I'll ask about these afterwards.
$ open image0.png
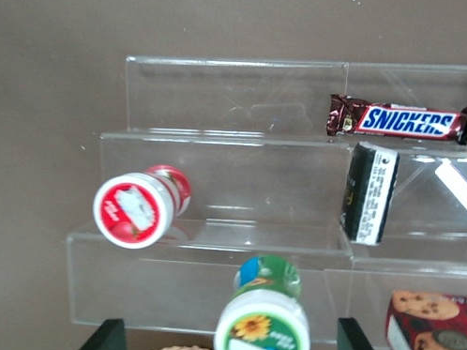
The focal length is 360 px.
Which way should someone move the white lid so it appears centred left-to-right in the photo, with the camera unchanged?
Right
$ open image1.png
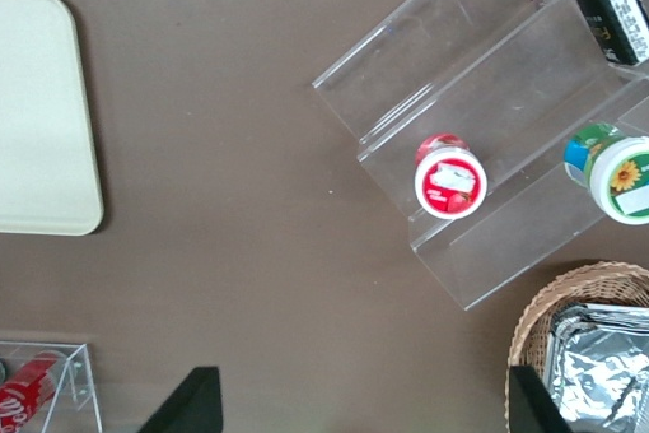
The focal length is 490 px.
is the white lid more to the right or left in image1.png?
Right
